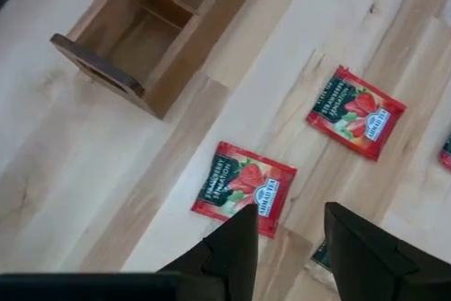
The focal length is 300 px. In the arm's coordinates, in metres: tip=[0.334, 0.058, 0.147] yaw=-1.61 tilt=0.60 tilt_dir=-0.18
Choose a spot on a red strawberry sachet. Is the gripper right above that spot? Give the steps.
Red strawberry sachet: at (249, 178)
Where the gripper would land: (262, 231)
Error right in the image ≈ -0.012 m
Error up in the image ≈ 0.045 m
Image right, in the arm's axes = (cos(yaw), sin(yaw)) = (cos(-1.61), sin(-1.61)) = (-0.039, -0.999)
Image up, in the arm's axes = (-sin(yaw), cos(yaw)) = (0.999, -0.039)
Move = error right × image right + error up × image up = -0.012 × (-0.039, -0.999) + 0.045 × (0.999, -0.039) = (0.045, 0.010) m
Goal = tip + move = (0.334, 0.058) + (0.045, 0.010) = (0.379, 0.068) m
Length of the move = √(0.045² + 0.010²) = 0.046 m
Lined up (within 0.02 m)? 0.046 ≥ 0.02, so no
